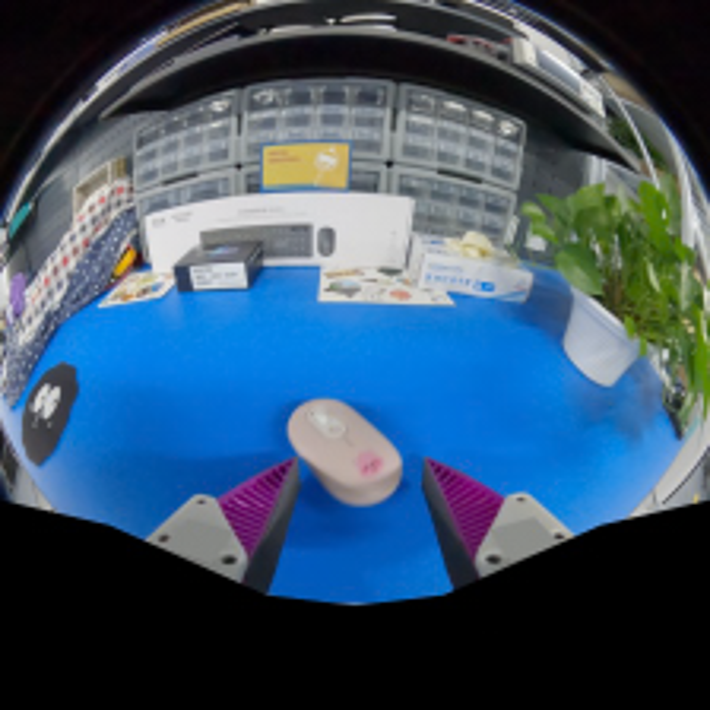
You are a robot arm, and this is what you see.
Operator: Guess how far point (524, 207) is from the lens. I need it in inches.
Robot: Approx. 11.0 in.
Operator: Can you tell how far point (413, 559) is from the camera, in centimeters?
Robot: Approx. 14.9 cm.
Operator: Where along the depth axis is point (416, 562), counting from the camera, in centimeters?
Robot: Approx. 14.7 cm.
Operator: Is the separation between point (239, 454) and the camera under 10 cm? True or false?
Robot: False.
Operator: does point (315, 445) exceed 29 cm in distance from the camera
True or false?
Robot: False.
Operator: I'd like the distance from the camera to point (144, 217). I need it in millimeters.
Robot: Approx. 436 mm.
